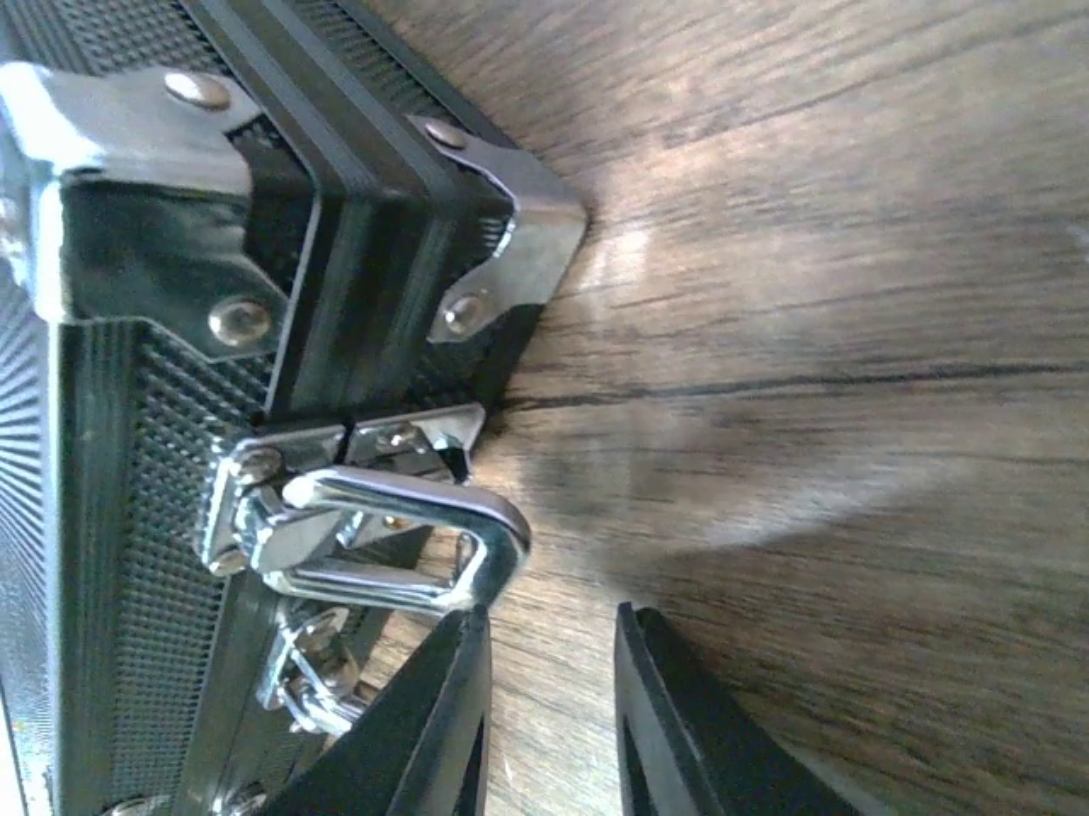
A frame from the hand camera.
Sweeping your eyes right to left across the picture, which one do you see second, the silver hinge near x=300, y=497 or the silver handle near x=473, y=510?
the silver hinge
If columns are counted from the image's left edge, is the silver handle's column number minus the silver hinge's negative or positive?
positive
